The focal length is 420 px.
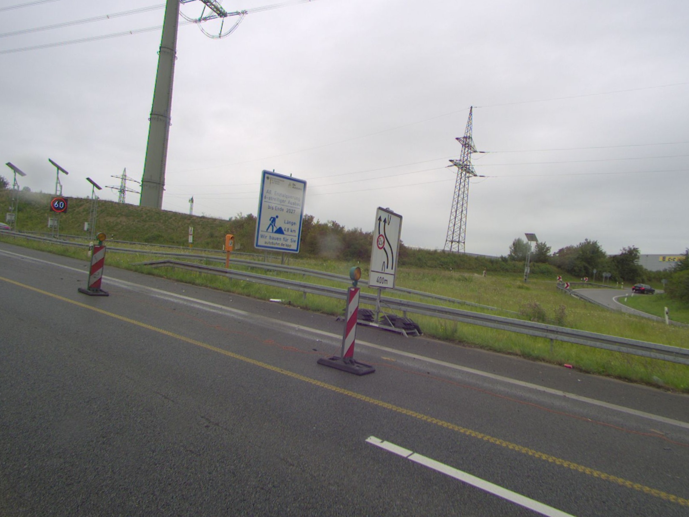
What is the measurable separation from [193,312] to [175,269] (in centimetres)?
996

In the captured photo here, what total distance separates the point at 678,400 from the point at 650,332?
29.1 ft

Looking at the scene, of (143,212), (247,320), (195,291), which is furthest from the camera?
(143,212)

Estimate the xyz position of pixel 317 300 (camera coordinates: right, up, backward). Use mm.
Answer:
(-912, -1411, -14715)

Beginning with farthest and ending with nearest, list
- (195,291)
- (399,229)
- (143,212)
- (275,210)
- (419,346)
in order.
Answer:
(143,212) > (275,210) > (195,291) > (399,229) > (419,346)

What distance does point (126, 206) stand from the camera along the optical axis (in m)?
67.8

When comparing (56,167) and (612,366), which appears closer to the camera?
(612,366)

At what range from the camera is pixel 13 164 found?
1553 inches

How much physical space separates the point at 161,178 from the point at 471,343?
82.0 m

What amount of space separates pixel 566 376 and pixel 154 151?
8528 cm

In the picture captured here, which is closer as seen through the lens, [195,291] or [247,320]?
[247,320]

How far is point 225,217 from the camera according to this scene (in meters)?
68.0

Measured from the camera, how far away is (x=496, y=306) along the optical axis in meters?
17.1

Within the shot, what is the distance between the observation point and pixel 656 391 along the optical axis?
7.28 metres

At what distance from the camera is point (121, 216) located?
65.5 meters

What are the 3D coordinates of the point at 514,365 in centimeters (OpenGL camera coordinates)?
(332, -202, -805)

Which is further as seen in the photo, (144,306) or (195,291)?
(195,291)

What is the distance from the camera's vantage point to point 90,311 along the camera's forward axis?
333 inches

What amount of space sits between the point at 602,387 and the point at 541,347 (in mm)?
2590

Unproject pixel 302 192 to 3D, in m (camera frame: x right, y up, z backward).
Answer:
(-2.42, 3.76, -25.54)

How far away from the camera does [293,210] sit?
82.6 feet

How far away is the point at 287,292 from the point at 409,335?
6.55 metres

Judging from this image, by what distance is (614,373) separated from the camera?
8322mm
